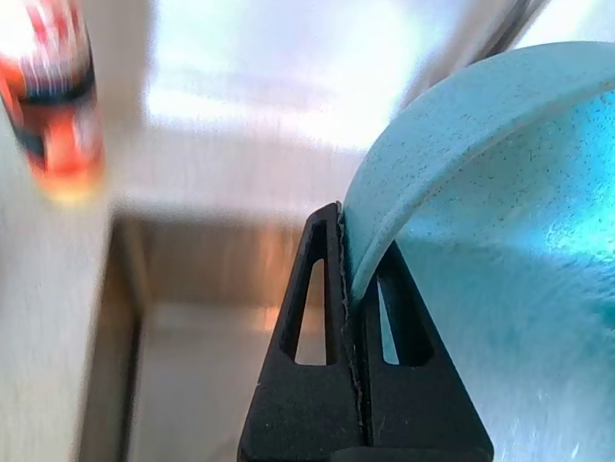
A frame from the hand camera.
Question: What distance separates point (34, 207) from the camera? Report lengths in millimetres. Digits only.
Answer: 356

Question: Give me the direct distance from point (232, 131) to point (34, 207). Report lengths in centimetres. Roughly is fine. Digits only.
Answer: 18

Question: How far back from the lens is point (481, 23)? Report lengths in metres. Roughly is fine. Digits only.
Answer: 0.41

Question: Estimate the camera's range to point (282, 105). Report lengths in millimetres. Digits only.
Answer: 444

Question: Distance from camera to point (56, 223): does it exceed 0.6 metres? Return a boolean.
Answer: False

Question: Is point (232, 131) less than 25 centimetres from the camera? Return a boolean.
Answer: False

